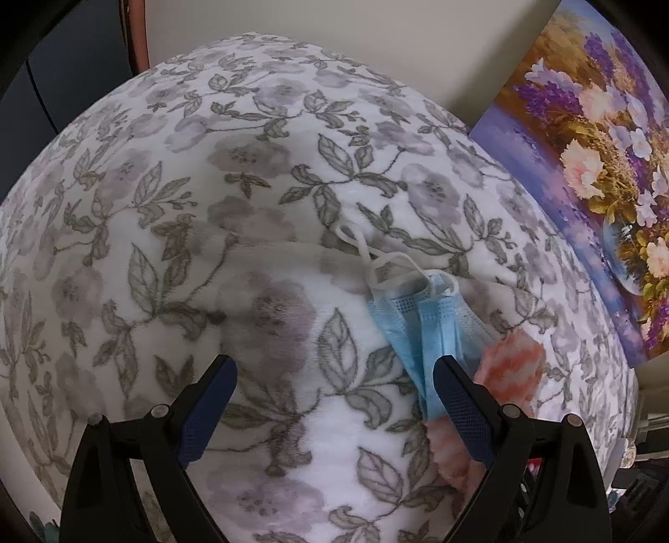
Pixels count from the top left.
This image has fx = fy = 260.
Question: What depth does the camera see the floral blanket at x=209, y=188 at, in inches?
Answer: 7.0

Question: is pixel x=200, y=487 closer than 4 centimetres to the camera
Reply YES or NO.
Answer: NO.

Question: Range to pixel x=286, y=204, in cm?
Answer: 18.4

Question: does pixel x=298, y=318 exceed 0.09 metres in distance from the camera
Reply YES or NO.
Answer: YES.

